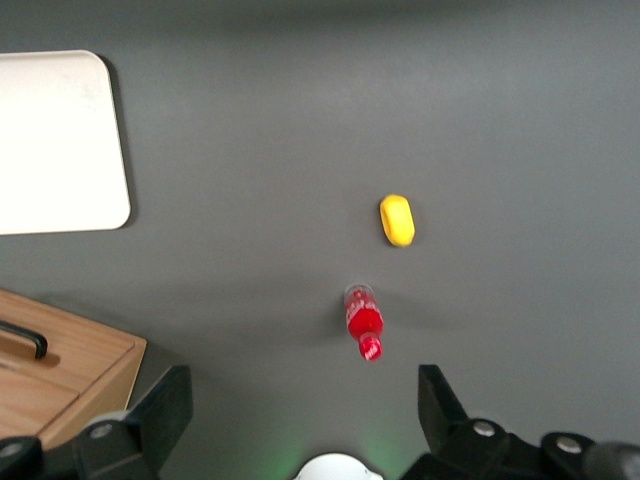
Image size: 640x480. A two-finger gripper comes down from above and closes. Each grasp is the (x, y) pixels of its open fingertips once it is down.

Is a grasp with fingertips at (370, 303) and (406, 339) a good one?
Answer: No

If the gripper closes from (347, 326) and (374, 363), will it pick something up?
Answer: Yes

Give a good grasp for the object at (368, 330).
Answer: [[347, 341], [386, 331]]

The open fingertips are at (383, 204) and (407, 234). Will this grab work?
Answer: No

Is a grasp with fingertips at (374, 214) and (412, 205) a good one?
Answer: Yes

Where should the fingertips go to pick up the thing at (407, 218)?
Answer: [[376, 225], [414, 214]]

